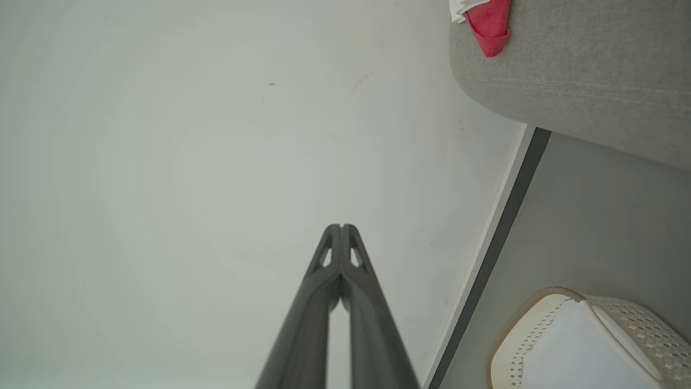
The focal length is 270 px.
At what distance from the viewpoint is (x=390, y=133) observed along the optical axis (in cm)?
53.8

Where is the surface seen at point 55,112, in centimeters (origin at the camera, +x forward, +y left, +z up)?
(48.1, 56.8, 20.4)

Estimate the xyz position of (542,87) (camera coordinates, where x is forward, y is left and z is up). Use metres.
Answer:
(0.212, -0.167, 0.108)

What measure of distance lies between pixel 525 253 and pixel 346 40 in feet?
2.01

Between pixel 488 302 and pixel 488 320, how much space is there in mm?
52

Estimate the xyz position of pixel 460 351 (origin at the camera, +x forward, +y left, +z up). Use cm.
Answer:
(84.2, -38.0, -44.4)

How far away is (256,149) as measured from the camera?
0.54 m

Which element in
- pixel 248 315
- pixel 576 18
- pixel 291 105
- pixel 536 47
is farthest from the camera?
pixel 248 315

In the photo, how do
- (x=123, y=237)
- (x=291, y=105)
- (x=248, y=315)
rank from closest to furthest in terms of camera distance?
(x=291, y=105) < (x=123, y=237) < (x=248, y=315)

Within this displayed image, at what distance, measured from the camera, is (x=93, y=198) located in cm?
56.5

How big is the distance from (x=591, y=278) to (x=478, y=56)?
1.501ft

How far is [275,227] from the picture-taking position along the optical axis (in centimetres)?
62.0

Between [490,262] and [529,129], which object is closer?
[529,129]

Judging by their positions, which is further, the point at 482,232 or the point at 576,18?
the point at 482,232

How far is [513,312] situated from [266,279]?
2.072 ft

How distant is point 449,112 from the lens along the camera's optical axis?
52.7 cm

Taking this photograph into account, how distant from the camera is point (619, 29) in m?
0.14

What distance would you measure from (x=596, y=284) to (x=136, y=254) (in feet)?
3.24

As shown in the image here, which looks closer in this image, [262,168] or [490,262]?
[262,168]

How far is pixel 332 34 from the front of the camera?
45.7cm

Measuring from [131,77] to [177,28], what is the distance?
127 millimetres

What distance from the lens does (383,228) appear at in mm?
636

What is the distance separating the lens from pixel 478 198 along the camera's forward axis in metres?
0.61
